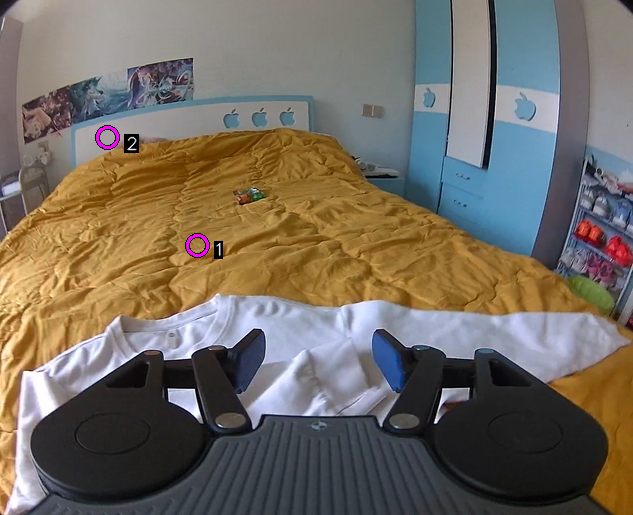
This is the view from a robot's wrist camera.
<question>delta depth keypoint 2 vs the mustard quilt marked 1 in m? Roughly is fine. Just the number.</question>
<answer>0.6</answer>
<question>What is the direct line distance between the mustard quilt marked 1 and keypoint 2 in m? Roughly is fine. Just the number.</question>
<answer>1.3</answer>
